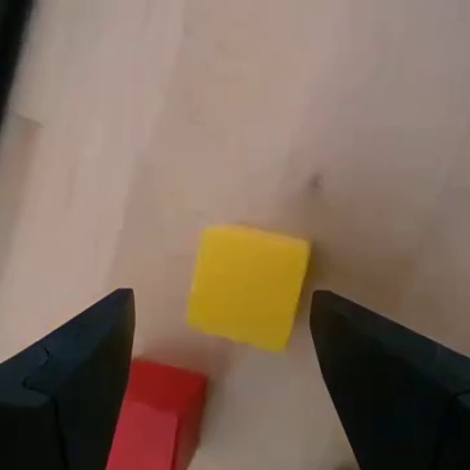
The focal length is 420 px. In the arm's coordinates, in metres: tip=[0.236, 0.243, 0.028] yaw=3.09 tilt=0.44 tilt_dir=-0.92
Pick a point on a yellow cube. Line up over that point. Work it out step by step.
Yellow cube: pixel (251, 287)
Spot straight below the gripper: (230, 310)
Offset right in the image ≈ 0.006 m
Offset up in the image ≈ 0.006 m
Image right, in the arm's axes = (cos(yaw), sin(yaw)) = (cos(3.09), sin(3.09)) = (-0.999, 0.052)
Image up, in the arm's axes = (-sin(yaw), cos(yaw)) = (-0.052, -0.999)
Move = offset right × image right + offset up × image up = 0.006 × (-0.999, 0.052) + 0.006 × (-0.052, -0.999) = (-0.006, -0.006) m
Target = tip + move = (0.236, 0.243) + (-0.006, -0.006) = (0.230, 0.237) m
Distance to move = √((-0.006)² + (-0.006)²) = 0.008 m
Lined up already (within 0.02 m)? 0.008 < 0.02, so yes
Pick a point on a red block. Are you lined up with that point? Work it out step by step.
Red block: pixel (156, 417)
Spot straight below the gripper: (230, 310)
Offset right in the image ≈ -0.023 m
Offset up in the image ≈ -0.034 m
Image right, in the arm's axes = (cos(yaw), sin(yaw)) = (cos(3.09), sin(3.09)) = (-0.999, 0.052)
Image up, in the arm's axes = (-sin(yaw), cos(yaw)) = (-0.052, -0.999)
Move = offset right × image right + offset up × image up = -0.023 × (-0.999, 0.052) + (-0.034) × (-0.052, -0.999) = (0.025, 0.033) m
Target = tip + move = (0.236, 0.243) + (0.025, 0.033) = (0.261, 0.276) m
Distance to move = √(0.025² + 0.033²) = 0.041 m
Lined up (within 0.02 m)? 0.041 ≥ 0.02, so no
